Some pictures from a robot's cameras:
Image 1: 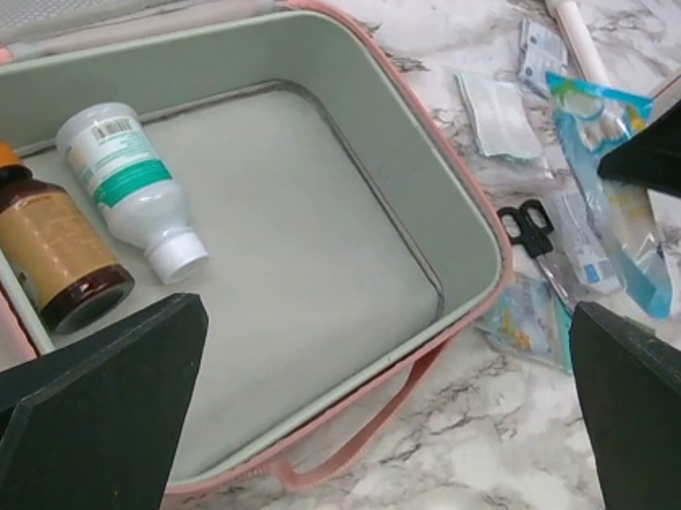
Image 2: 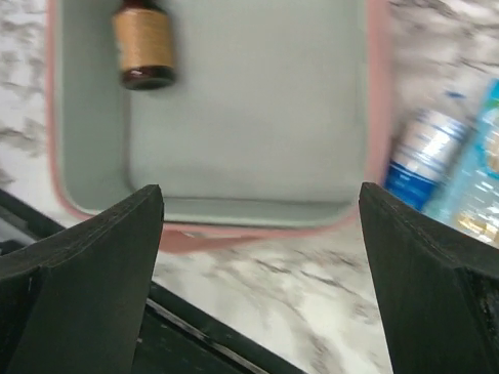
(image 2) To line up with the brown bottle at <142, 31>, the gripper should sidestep left.
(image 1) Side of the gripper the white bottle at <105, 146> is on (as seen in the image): left
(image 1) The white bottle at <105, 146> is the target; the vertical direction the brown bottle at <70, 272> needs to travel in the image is up.
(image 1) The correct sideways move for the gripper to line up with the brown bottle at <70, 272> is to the left.
